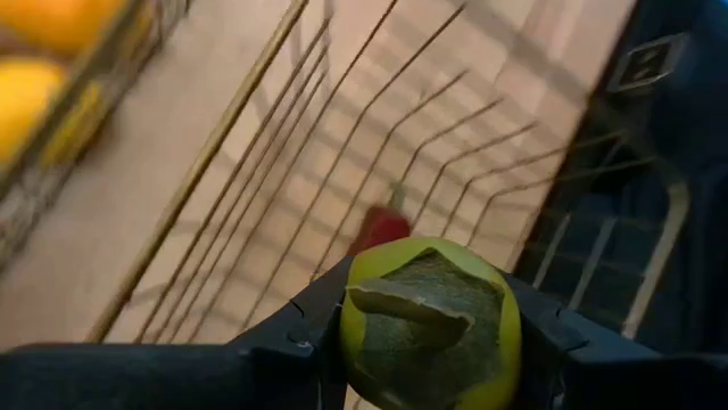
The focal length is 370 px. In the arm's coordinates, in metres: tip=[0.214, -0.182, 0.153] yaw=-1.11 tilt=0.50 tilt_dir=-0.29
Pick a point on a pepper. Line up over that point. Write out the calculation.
Pepper: at (430, 324)
Where the gripper would land: (303, 237)
Offset right in the image ≈ -0.014 m (measured parallel to the ground, though from here the point appears right of the landing spot)
Offset up in the image ≈ -0.002 m
Image right, in the arm's axes = (cos(yaw), sin(yaw)) = (cos(-1.11), sin(-1.11)) = (0.445, -0.896)
Image up, in the arm's axes = (-sin(yaw), cos(yaw)) = (0.896, 0.445)
Move = offset right × image right + offset up × image up = -0.014 × (0.445, -0.896) + (-0.002) × (0.896, 0.445) = (-0.008, 0.012) m
Goal = tip + move = (0.214, -0.182) + (-0.008, 0.012) = (0.206, -0.170) m
Distance to move = √((-0.008)² + 0.012²) = 0.014 m
Lined up already (within 0.02 m)? 0.014 < 0.02, so yes
